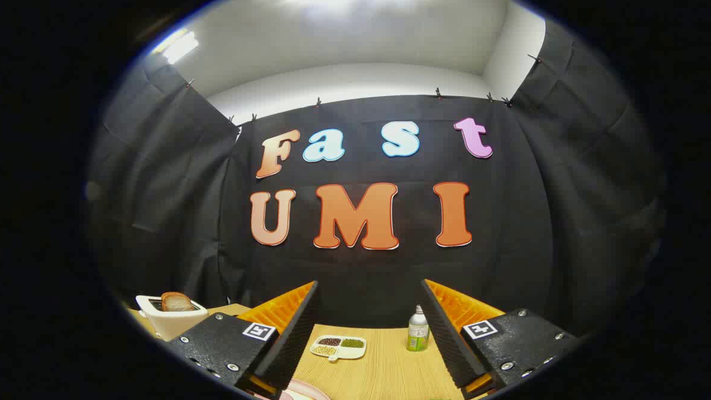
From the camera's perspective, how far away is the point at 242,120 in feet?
4.75

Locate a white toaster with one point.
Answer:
(170, 318)

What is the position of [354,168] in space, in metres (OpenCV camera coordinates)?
(-0.007, -0.179, 0.958)

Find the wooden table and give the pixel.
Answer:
[384,369]

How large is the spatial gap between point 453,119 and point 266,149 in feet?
3.94

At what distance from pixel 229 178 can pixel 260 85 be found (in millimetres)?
1611

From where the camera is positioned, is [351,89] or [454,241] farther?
[351,89]

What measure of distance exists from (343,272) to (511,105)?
157.1cm

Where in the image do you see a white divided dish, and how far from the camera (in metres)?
(338, 347), 0.426 metres

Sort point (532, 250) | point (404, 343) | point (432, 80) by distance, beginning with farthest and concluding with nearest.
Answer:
1. point (432, 80)
2. point (532, 250)
3. point (404, 343)

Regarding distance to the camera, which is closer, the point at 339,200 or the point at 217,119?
the point at 339,200

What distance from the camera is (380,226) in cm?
81.4

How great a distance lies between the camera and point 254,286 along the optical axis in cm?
91.8

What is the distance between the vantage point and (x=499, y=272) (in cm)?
62.8

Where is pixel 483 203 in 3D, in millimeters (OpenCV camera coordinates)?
(573, 17, 755)

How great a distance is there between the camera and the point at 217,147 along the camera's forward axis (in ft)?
3.78

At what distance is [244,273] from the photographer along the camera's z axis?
38.32 inches

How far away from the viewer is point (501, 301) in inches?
22.34

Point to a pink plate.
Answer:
(314, 394)

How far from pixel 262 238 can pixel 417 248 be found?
789mm

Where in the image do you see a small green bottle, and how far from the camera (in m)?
(418, 329), 0.391 m

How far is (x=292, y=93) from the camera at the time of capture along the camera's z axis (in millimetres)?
1667
